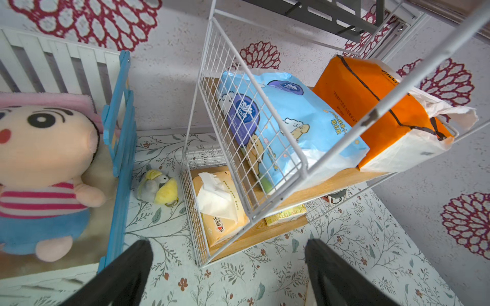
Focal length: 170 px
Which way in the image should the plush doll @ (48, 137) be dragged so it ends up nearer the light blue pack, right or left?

Right.

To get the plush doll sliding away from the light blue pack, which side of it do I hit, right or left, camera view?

Right.

